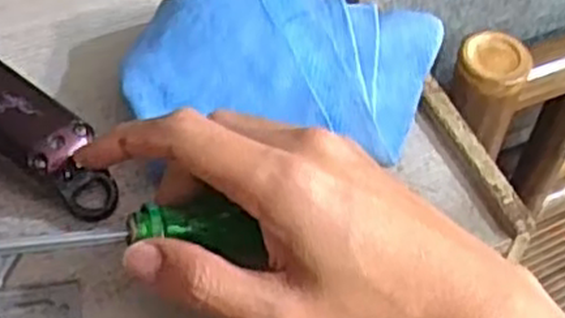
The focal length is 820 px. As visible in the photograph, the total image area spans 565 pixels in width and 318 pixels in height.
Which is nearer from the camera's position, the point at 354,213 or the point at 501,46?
the point at 354,213

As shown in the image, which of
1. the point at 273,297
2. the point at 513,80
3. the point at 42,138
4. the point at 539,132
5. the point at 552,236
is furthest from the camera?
the point at 552,236

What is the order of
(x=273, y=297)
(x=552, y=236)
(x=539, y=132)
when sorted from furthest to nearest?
(x=552, y=236), (x=539, y=132), (x=273, y=297)

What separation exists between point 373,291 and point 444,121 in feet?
0.435

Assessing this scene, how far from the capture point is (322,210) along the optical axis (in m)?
0.303

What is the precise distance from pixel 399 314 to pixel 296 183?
0.065 meters

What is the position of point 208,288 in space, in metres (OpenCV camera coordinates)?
(-0.027, 0.048, 0.310)

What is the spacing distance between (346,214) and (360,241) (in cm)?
1.2

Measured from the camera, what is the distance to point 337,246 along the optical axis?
304mm

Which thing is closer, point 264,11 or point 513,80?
point 264,11

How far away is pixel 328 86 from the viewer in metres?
0.389

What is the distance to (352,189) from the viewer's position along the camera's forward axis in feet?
1.027

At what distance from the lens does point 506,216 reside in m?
0.379

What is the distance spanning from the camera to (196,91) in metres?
0.387

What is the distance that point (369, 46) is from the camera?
0.400m

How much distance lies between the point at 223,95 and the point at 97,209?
7.7cm

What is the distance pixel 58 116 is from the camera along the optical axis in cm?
37.5

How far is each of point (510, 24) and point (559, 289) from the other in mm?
377

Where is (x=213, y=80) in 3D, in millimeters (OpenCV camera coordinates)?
(-32, -37, 387)

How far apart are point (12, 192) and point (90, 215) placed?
0.130 ft

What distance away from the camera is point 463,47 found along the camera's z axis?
2.541 ft

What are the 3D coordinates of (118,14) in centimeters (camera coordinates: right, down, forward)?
(-9.0, -7.9, 46.0)
